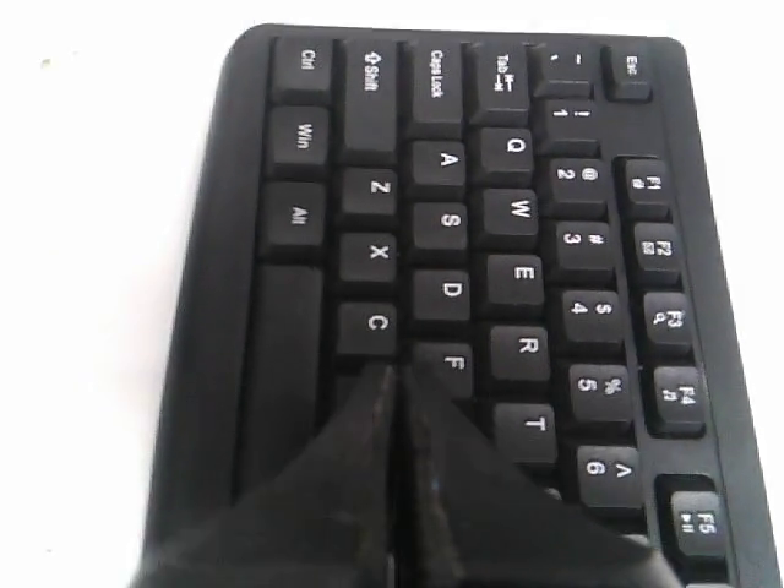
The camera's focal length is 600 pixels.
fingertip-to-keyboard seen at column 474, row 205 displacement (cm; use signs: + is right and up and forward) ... 2.2, 3.3, 6.0
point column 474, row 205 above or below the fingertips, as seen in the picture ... above
